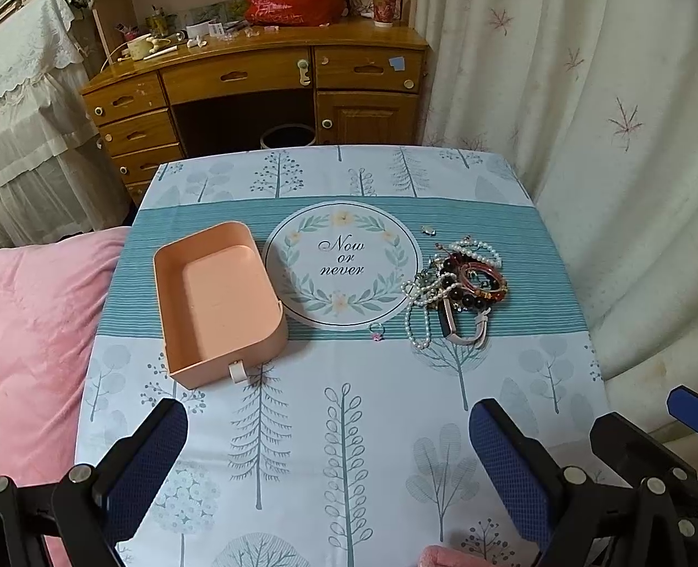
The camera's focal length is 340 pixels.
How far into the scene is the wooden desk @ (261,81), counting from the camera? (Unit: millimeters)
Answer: ~911mm
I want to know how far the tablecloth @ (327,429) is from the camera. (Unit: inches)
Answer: ~12in
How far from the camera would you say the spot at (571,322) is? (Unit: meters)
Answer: ~0.39m
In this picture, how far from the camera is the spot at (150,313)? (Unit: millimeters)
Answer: ~378mm
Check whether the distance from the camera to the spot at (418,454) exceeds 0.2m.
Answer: yes
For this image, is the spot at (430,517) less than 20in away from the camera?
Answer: yes
